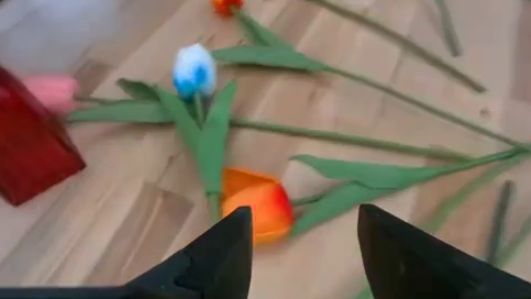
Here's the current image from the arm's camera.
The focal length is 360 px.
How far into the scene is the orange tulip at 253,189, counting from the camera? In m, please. 0.208 m
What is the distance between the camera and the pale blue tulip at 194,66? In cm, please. 26.1 cm
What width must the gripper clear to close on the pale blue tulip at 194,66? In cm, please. 3.0 cm
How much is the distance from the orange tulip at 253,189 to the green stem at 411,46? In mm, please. 216 mm
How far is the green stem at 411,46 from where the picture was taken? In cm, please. 32.3 cm
